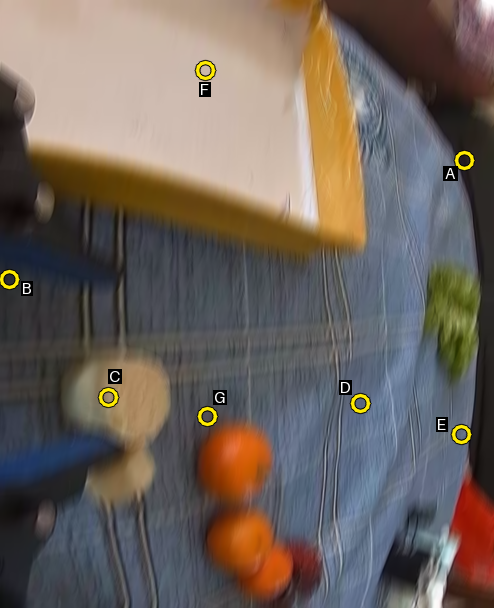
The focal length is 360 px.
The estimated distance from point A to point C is 1.59 m.
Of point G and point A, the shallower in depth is point G.
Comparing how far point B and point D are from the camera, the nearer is point B.
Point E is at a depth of 0.47 m.
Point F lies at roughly 0.18 m from the camera.
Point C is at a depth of 0.11 m.
